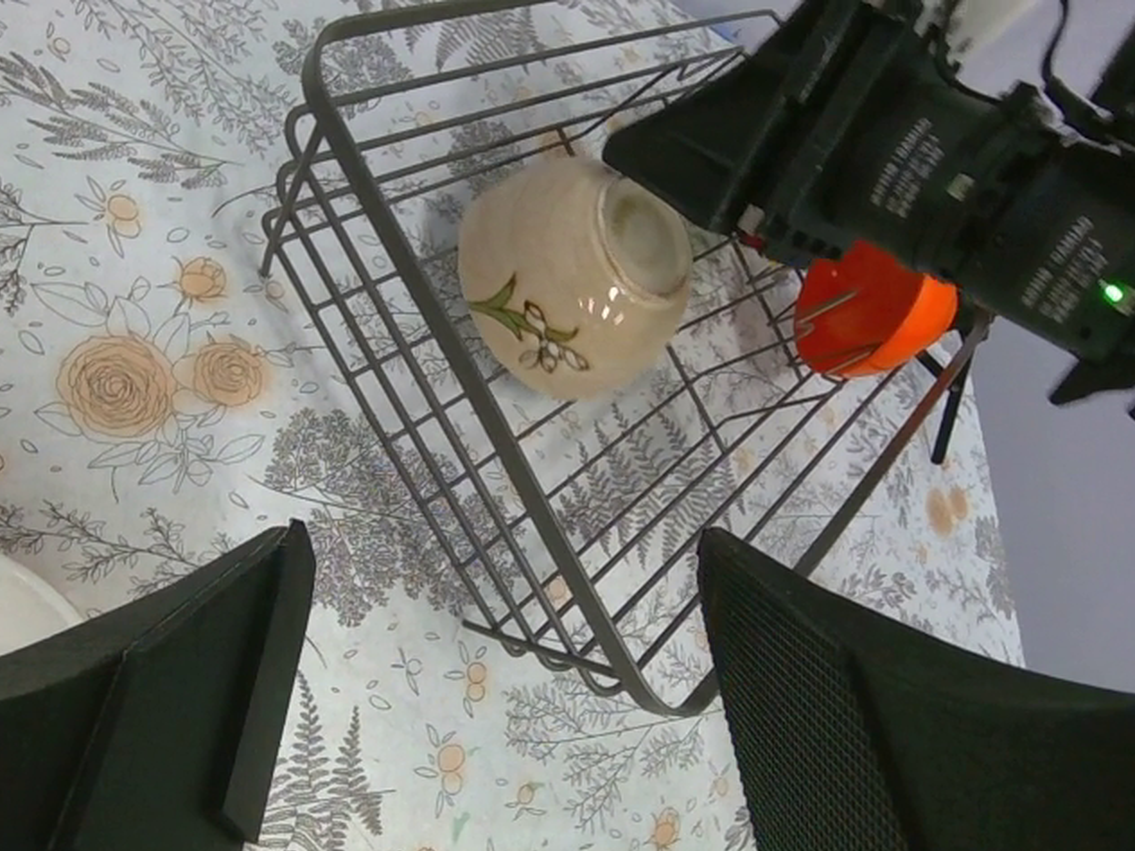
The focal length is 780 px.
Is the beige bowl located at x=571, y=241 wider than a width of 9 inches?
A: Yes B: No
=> B
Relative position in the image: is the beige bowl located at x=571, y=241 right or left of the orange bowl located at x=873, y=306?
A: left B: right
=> A
